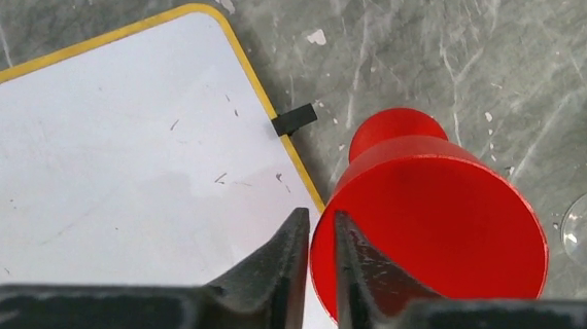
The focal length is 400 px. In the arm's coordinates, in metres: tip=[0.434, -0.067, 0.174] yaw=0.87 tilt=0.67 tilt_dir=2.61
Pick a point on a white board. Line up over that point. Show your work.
White board: at (145, 171)
Where the gripper would land: (357, 146)
Gap right in the picture: about -0.127 m
Gap up in the picture: about -0.006 m
Picture right, in the arm's axes = (cos(yaw), sin(yaw)) = (cos(0.87), sin(0.87)) = (0.645, 0.764)
Picture up, in the arm's axes = (-sin(yaw), cos(yaw)) = (-0.764, 0.645)
Move = gap right * picture right + gap up * picture up = -0.127 * (0.645, 0.764) + (-0.006) * (-0.764, 0.645) = (-0.077, -0.101) m
New position = tip + move = (0.434, -0.067) + (-0.077, -0.101) = (0.357, -0.168) m
Distance to move = sqrt((-0.077)^2 + (-0.101)^2) = 0.127 m
Lined up before moving (within 0.02 m)? 0.127 >= 0.02, so no
